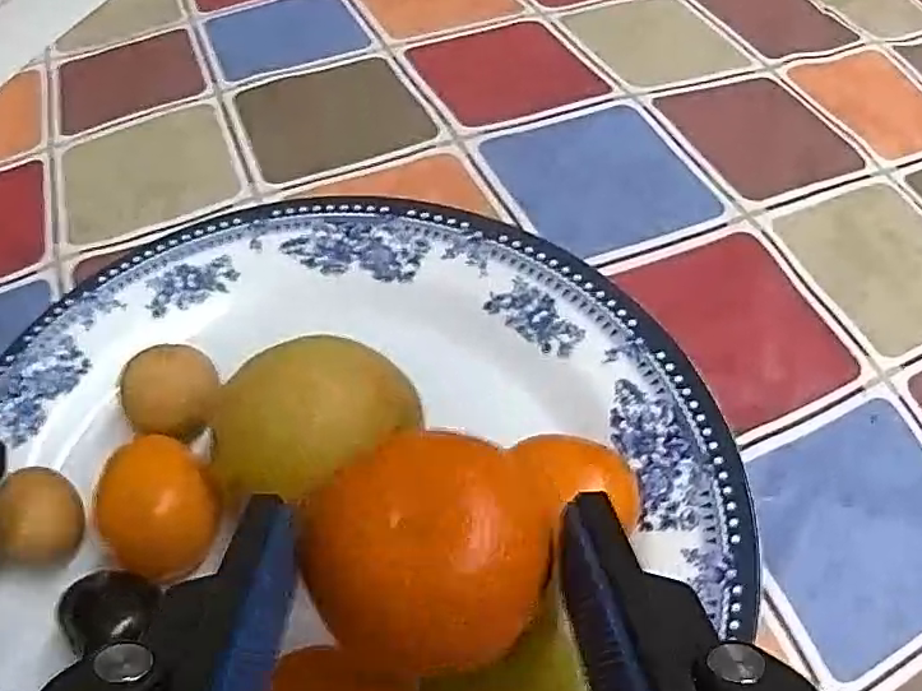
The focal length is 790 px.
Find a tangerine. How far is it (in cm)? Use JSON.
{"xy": [426, 545], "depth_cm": 10.1}
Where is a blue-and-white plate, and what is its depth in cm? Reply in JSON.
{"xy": [512, 338], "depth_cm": 22.2}
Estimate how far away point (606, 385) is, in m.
0.207
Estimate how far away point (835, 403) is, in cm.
21.1
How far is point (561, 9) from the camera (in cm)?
35.5
